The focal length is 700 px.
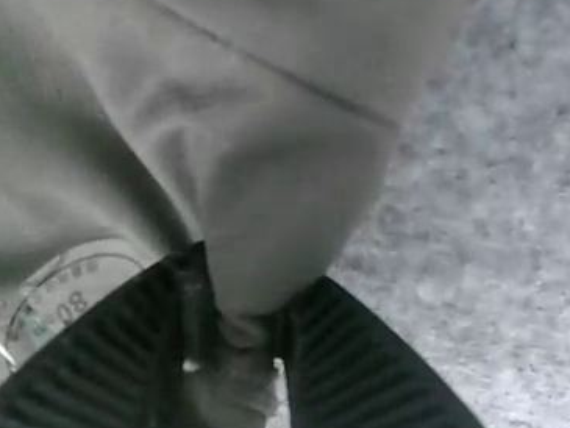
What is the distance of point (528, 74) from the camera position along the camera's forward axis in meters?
0.111

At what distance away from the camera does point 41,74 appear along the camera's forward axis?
0.413 feet

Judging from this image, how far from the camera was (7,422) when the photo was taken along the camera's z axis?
0.087 meters

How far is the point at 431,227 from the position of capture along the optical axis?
0.136m

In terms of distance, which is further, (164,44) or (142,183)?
(142,183)

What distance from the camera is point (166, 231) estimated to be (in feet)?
0.462

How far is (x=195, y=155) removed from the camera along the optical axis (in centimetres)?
12.4

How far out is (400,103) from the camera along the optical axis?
0.113 meters

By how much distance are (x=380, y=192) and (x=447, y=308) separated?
0.035 metres

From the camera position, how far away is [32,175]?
141 millimetres

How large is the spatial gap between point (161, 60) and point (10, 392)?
5.6 centimetres

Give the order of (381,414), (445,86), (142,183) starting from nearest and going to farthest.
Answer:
1. (381,414)
2. (445,86)
3. (142,183)

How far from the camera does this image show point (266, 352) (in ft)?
0.422

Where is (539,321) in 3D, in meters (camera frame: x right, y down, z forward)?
(0.052, 0.022, 0.147)

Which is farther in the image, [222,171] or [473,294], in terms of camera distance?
[473,294]

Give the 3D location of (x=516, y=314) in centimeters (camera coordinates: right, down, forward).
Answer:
(4.7, 2.0, 14.7)

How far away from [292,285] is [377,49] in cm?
4.4

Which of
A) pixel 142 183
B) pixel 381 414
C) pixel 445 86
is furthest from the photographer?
pixel 142 183

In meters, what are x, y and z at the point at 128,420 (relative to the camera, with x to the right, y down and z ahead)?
(-0.020, 0.026, 0.093)

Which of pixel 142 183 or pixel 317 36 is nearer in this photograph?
pixel 317 36

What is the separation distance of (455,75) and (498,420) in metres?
0.094

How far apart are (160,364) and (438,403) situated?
39mm
